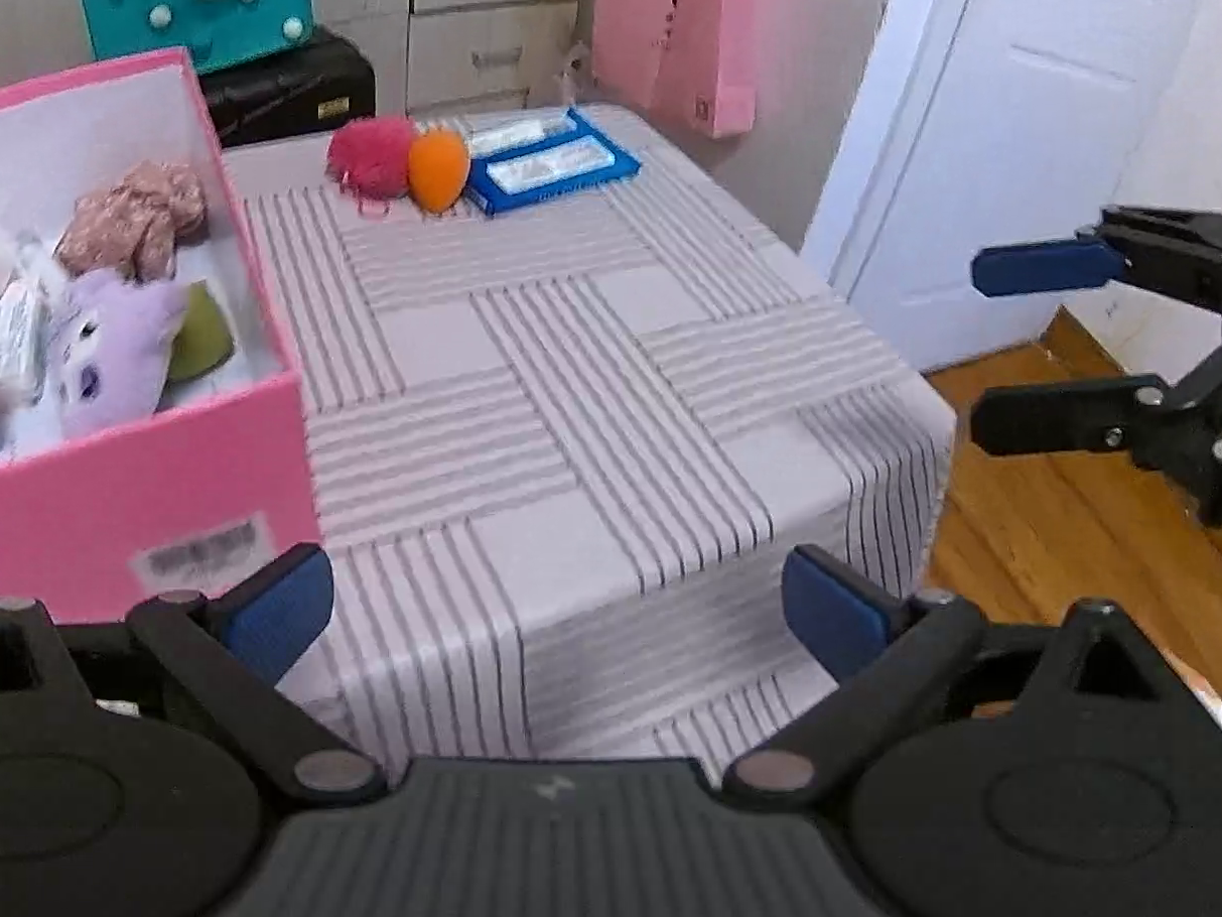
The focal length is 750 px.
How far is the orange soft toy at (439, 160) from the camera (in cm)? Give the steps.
True size ≈ 5.5 cm
Opposite edges: (439, 129), (439, 215)
Size in pixels = 215 - 129 = 86 px
Distance from the camera = focal length * true size / size in pixels = 750 * 5.5 / 86 = 48.0 cm
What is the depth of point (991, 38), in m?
0.859
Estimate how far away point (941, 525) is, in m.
1.163
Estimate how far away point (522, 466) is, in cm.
33.5
